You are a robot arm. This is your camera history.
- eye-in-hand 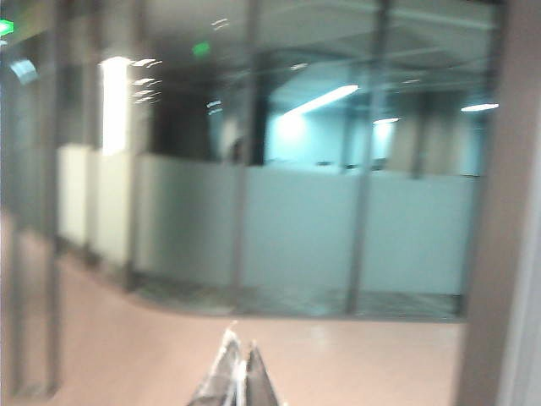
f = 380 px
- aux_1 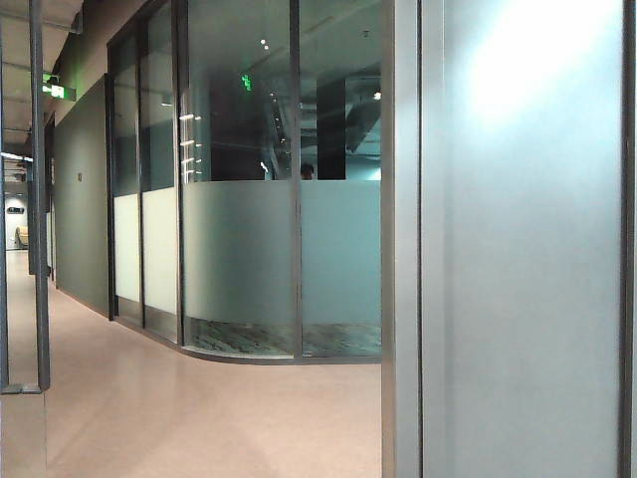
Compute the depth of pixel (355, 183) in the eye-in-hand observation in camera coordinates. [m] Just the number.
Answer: 2.78
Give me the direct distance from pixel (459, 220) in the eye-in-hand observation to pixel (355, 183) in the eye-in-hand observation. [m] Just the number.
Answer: 0.89
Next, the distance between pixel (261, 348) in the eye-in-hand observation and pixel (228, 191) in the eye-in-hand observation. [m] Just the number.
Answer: 1.07
